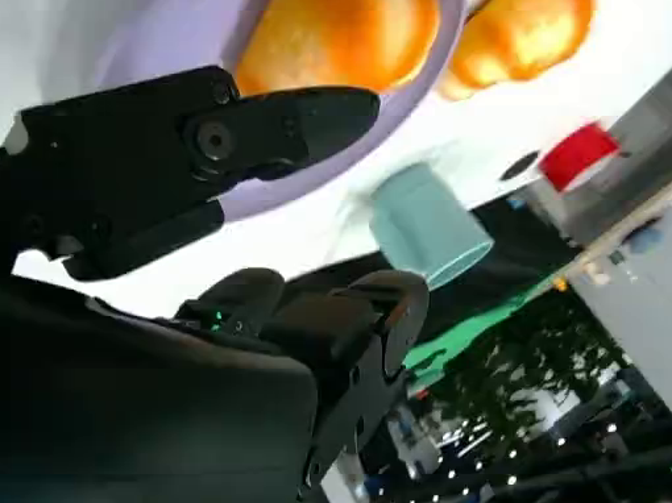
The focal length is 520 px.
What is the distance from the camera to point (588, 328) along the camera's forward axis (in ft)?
11.911

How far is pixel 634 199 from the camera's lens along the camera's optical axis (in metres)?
2.111

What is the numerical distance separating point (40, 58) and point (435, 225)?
33.5cm

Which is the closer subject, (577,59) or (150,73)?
(150,73)

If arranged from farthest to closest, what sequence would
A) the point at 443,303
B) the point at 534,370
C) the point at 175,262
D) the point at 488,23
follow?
1. the point at 534,370
2. the point at 443,303
3. the point at 175,262
4. the point at 488,23

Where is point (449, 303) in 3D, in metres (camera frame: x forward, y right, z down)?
(0.965, 0.211, 0.097)

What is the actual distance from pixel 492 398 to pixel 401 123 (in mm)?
4119

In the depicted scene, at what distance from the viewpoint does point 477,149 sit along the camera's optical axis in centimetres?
53.8

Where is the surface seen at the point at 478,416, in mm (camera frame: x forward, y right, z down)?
(4160, 1144, 1327)

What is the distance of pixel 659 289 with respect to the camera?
2.279 metres

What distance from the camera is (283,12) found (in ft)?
0.683

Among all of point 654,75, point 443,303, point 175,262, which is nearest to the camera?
point 175,262

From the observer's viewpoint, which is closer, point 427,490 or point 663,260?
point 663,260

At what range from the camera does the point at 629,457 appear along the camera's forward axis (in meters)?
4.210

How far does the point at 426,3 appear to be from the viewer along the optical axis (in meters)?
0.227

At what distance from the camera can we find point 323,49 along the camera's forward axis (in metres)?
0.212

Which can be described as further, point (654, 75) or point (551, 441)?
point (551, 441)

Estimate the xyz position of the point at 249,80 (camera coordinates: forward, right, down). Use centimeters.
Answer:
(23.2, -3.9, -7.7)

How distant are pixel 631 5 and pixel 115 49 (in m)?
0.433

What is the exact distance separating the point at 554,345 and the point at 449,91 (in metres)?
3.841

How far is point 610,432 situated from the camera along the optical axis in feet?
14.160

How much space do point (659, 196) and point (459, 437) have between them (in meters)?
3.071

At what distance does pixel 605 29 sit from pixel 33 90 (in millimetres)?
448
